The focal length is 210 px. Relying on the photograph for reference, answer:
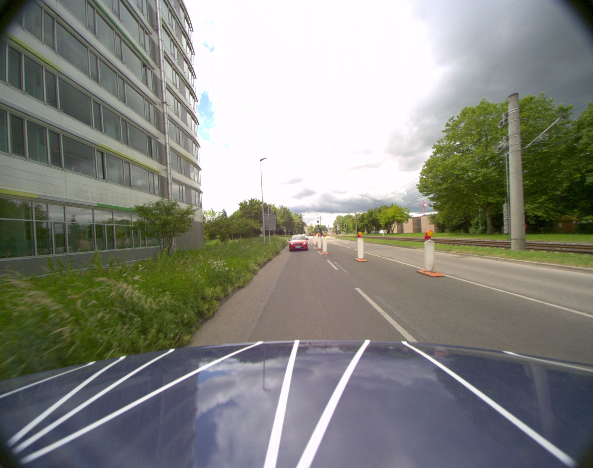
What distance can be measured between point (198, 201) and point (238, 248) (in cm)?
1754

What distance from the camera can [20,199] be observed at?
32.1 feet

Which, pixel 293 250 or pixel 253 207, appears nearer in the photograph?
pixel 293 250

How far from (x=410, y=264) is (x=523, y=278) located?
371 centimetres

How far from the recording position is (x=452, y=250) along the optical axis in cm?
1254

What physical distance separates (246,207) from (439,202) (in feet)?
162

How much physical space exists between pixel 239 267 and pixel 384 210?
171 ft

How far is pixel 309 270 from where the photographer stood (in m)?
9.13

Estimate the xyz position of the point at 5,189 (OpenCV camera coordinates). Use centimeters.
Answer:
(-1320, -211, 942)

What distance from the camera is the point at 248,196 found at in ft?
208

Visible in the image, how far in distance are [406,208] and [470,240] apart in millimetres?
29227

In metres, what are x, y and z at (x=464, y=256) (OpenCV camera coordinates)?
(8.90, 1.10, 11.11)

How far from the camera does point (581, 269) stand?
261 inches

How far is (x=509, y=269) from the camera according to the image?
26.0ft

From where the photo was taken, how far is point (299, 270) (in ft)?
30.7

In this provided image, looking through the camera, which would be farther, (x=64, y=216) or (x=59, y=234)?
(x=59, y=234)

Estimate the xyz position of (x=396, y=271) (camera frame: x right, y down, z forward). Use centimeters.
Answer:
(396, 141, 838)

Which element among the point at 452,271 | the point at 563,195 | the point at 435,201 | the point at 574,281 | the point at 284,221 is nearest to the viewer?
the point at 574,281

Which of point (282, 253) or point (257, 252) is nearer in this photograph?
point (257, 252)

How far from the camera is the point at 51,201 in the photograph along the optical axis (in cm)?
1094

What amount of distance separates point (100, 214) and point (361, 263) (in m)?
19.5

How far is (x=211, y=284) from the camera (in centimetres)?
470

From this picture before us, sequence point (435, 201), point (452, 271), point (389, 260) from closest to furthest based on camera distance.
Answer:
1. point (452, 271)
2. point (389, 260)
3. point (435, 201)
